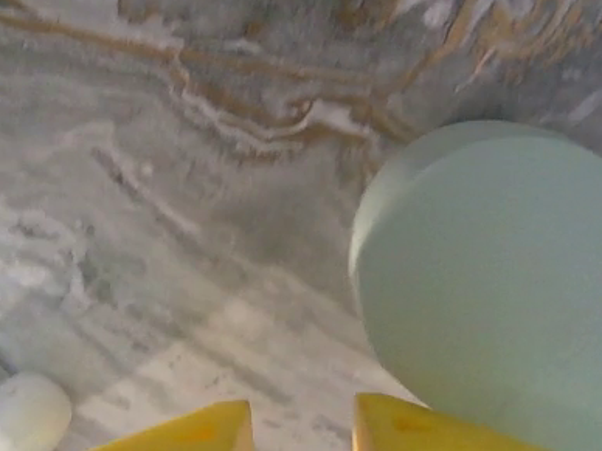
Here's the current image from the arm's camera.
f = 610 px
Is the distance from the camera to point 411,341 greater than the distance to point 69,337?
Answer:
No
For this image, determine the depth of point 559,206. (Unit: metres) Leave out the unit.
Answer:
0.071
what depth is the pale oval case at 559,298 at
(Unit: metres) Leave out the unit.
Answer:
0.074
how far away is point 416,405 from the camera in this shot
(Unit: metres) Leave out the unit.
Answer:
0.087
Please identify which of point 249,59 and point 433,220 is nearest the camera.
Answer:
point 433,220
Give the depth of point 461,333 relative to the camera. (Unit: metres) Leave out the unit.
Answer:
0.076
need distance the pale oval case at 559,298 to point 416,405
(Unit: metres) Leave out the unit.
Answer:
0.026
